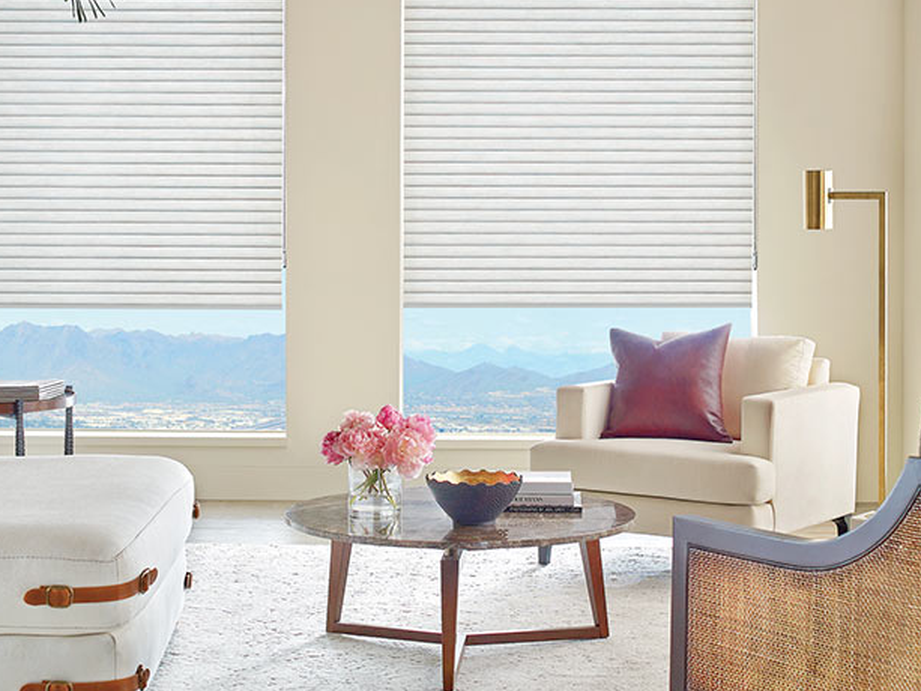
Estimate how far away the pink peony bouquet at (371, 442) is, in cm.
338.1
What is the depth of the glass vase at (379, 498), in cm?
345.3
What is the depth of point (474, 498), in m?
3.39
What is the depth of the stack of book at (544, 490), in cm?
361.3
